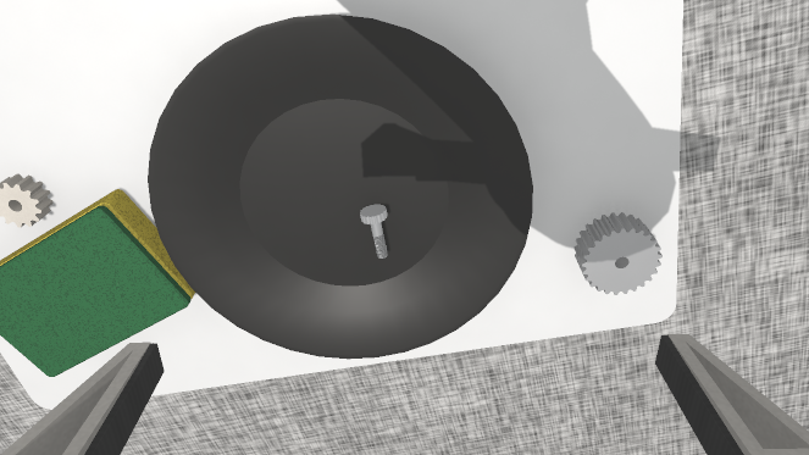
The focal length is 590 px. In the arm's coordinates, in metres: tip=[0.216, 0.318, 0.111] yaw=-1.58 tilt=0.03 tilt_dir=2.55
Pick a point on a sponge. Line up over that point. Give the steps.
Sponge: at (81, 286)
Where the gripper would land: (411, 73)
Error right in the picture: about -0.181 m
Error up in the picture: about -0.112 m
Picture right, in the arm's axes = (cos(yaw), sin(yaw)) = (cos(-1.58), sin(-1.58)) = (-0.009, -1.000)
Picture up, in the arm's axes = (-sin(yaw), cos(yaw)) = (1.000, -0.009)
Move = error right * picture right + error up * picture up = -0.181 * (-0.009, -1.000) + (-0.112) * (1.000, -0.009) = (-0.110, 0.182) m
New position = tip + move = (0.216, 0.318) + (-0.110, 0.182) = (0.106, 0.500) m
Length of the move = sqrt((-0.110)^2 + 0.182^2) = 0.213 m
Lined up before moving (within 0.02 m)? 0.213 >= 0.02, so no
